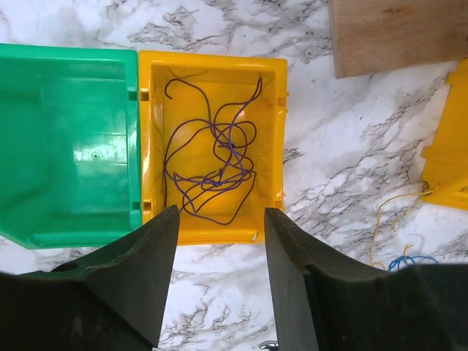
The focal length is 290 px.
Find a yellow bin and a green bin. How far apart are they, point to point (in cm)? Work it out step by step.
Yellow bin: at (171, 102), depth ≈ 29.6 cm
Green bin: at (70, 179), depth ≈ 30.0 cm
Gap across the image ≈ 13.4 cm
Depth gap = 30.0 - 29.6 = 0.4 cm
Straight-line distance = sqrt(gap across the image^2 + depth gap^2) = sqrt(13.4^2 + 0.4^2) = 13.4 cm
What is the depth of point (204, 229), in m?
0.289
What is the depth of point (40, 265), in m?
0.316
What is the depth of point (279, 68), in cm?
23.4
